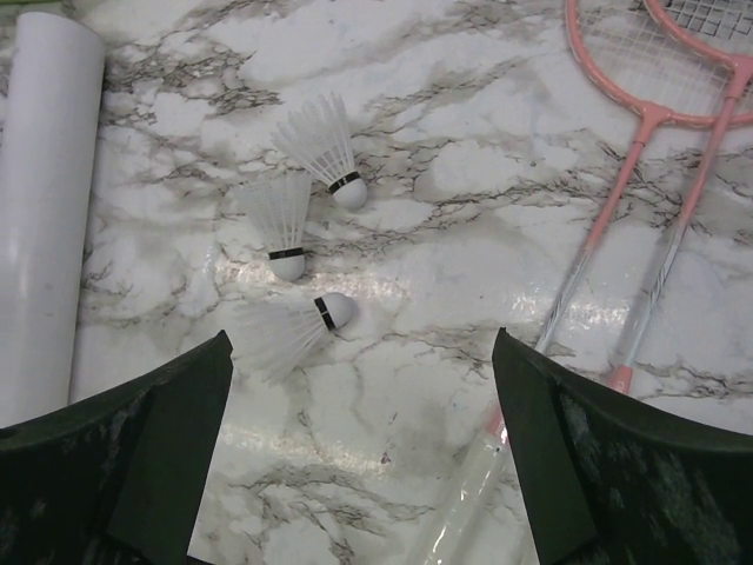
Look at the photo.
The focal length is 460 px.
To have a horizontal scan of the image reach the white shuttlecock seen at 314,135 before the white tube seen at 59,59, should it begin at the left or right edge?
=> Right.
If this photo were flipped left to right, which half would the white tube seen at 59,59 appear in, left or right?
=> Right.
